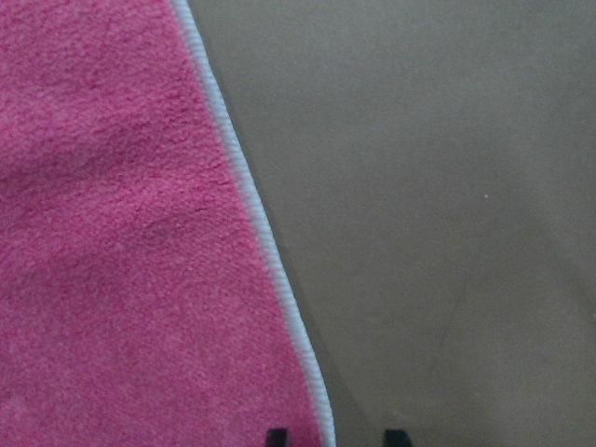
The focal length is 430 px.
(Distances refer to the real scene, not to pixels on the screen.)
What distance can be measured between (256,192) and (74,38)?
9.1 centimetres

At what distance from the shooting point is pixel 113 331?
0.534 feet

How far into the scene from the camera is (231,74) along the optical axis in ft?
0.528

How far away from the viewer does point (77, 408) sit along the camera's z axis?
0.164 m

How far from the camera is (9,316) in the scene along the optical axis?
165mm

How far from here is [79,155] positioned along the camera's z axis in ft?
0.533

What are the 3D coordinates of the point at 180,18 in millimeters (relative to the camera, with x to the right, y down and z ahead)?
(-45, -77, 162)

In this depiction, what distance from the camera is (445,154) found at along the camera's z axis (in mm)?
156

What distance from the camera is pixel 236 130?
0.161 meters

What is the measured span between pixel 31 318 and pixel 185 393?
6.6 cm

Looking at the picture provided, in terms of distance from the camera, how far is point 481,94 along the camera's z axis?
0.508 ft

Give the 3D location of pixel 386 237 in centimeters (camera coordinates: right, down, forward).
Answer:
(3.2, 0.5, 15.8)

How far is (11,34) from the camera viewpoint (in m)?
0.164

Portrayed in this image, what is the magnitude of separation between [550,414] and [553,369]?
17 mm

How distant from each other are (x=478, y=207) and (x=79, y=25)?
0.537ft

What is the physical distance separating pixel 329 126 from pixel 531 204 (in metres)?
0.078

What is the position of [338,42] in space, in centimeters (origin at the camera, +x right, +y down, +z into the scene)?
(1.4, -6.6, 15.8)

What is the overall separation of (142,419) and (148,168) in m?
0.095
